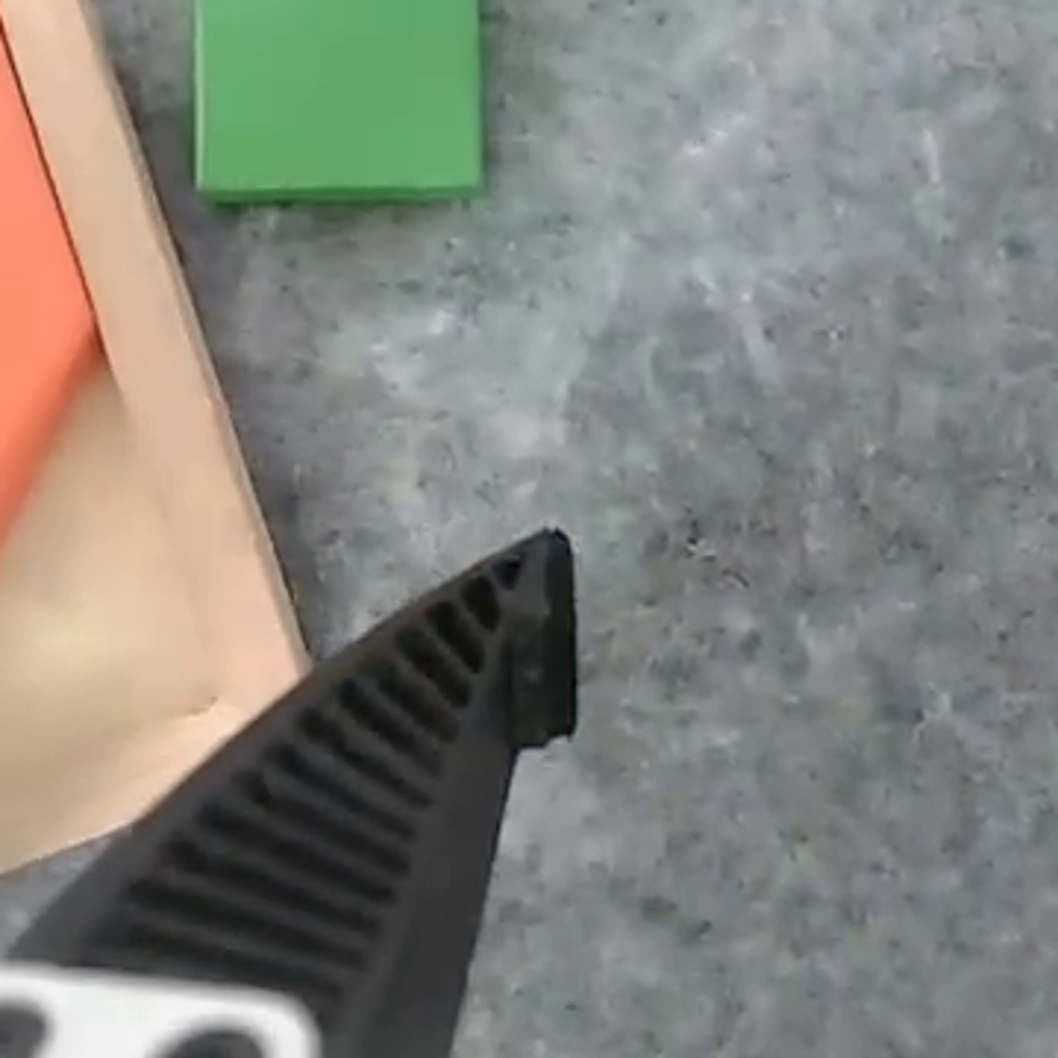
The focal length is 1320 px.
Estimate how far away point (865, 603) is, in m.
0.17
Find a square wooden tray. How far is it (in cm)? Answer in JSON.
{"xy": [163, 324], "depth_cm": 16.3}
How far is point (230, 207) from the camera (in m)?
0.17
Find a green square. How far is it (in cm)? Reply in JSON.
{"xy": [333, 57], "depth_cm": 16.9}
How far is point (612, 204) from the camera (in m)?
0.18
